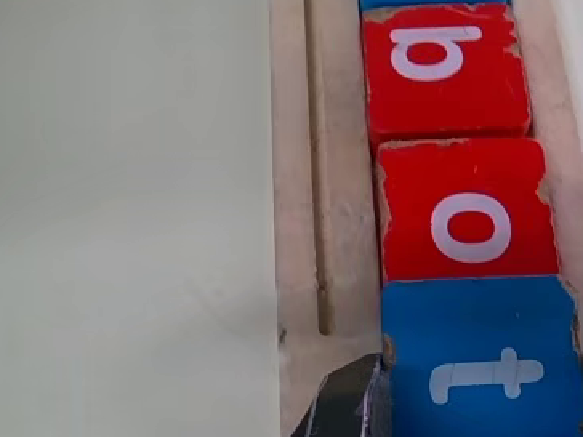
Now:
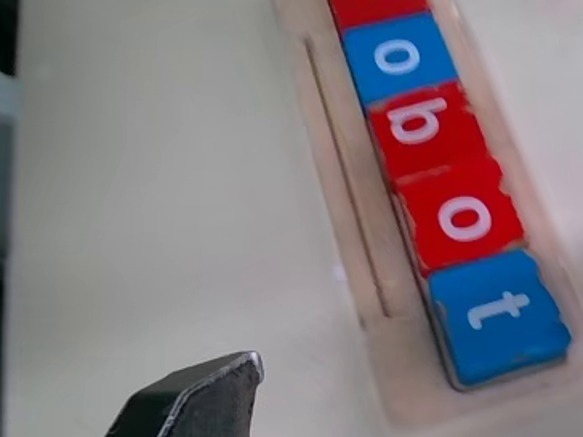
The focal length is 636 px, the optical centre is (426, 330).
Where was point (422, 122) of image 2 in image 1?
[439, 54]
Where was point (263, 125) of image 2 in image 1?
[211, 5]
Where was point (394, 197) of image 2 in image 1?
[374, 158]
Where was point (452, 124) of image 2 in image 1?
[484, 67]
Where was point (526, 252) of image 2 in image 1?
[559, 279]
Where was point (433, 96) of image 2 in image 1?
[464, 21]
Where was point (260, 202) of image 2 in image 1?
[178, 117]
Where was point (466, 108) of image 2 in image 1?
[511, 48]
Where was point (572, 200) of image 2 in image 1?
out of view
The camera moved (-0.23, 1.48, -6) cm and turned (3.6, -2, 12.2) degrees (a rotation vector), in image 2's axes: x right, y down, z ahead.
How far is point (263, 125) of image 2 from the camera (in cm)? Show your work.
Match in image 1: (211, 5)
Lens distortion: small
Without the rotation = (211, 5) rotated by (-3.6, 2, -12.2) degrees = (184, 105)
Parallax in x = 184 - 263 = -79 px
Pixels from centre = 184 - 426 = -242 px
Depth = (focal length * move right - pixels from centre * move ahead) / parallax = (636 * (-0.23) - (-242) * (-6)) / (-79) = (-146.28 - 1452) / (-79) = -1598.28 / (-79) = 20.2 cm
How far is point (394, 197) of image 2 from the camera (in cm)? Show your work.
Match in image 1: (374, 158)
Lens distortion: small
Without the rotation = (374, 158) rotated by (-3.6, 2, -12.2) degrees = (366, 213)
Parallax in x = 366 - 394 = -28 px
Pixels from centre = 366 - 426 = -60 px
Depth = (focal length * move right - pixels from centre * move ahead) / parallax = (636 * (-0.23) - (-60) * (-6)) / (-28) = (-146.28 - 360) / (-28) = -506.28 / (-28) = 18.1 cm
